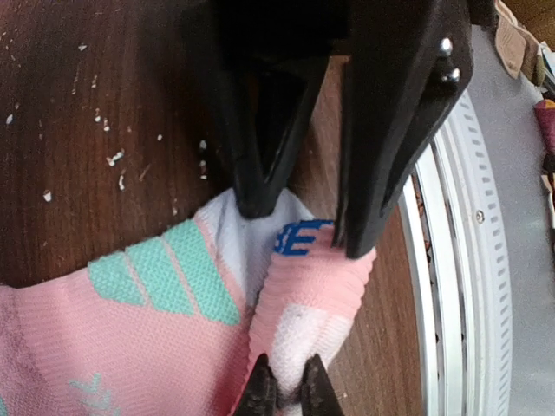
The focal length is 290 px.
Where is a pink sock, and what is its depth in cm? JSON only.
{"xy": [309, 302], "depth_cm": 9.1}
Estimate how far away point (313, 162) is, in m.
0.135
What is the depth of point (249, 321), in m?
0.109
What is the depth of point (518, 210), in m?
0.228
